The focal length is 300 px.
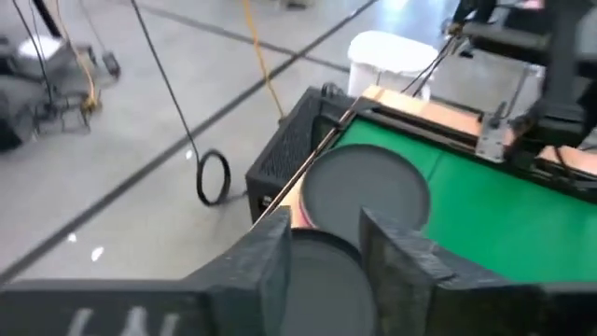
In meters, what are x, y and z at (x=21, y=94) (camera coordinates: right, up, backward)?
(-1.859, 0.506, -1.991)

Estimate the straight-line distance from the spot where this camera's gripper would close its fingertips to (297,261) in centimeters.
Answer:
28.6

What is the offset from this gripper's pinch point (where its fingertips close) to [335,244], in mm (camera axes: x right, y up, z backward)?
(32, -72, -265)

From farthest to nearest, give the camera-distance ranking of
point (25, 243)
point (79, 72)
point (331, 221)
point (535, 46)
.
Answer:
point (79, 72) > point (25, 243) > point (535, 46) > point (331, 221)

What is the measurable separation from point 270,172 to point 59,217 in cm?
124.0

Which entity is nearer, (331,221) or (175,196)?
(331,221)

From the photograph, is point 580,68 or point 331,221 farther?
point 580,68

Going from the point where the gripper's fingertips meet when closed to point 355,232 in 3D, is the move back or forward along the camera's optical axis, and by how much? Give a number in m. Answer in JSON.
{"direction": "forward", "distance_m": 0.322}

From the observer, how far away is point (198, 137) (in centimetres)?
187.9

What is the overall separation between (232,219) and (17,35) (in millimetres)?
2520

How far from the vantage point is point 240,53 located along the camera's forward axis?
8.515ft

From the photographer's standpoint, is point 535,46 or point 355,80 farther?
point 355,80

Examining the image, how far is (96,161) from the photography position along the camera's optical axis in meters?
1.739

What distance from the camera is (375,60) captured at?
1.335 metres

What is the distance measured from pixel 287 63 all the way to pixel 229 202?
1.433 meters

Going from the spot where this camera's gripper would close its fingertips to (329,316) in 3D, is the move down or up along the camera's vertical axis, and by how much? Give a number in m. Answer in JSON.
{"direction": "down", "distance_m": 0.147}

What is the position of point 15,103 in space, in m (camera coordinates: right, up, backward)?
(-1.846, 0.437, -1.933)

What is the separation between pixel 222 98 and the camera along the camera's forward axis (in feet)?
7.074

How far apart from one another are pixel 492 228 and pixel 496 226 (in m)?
0.011

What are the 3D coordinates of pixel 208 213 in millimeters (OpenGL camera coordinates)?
(-462, -212, -1507)

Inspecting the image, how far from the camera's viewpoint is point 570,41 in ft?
1.864

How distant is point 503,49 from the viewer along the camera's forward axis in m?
0.789

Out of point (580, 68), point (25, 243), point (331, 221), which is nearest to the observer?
point (331, 221)

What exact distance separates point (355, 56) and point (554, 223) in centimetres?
107.0

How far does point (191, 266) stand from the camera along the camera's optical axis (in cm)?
132.0

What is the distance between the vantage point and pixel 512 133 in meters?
0.654

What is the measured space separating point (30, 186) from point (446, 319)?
2.150 meters
